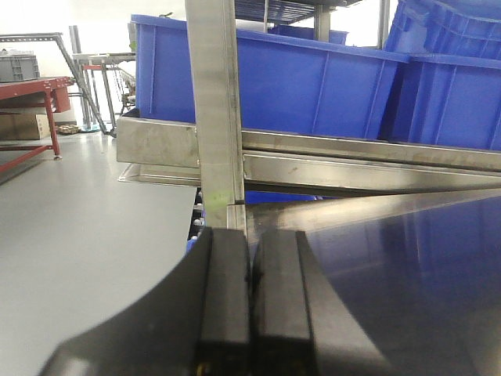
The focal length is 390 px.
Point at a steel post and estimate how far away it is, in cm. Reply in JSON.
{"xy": [215, 117], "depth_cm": 53.0}
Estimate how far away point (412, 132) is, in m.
0.664
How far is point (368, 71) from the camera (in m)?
0.661
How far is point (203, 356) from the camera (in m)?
0.069
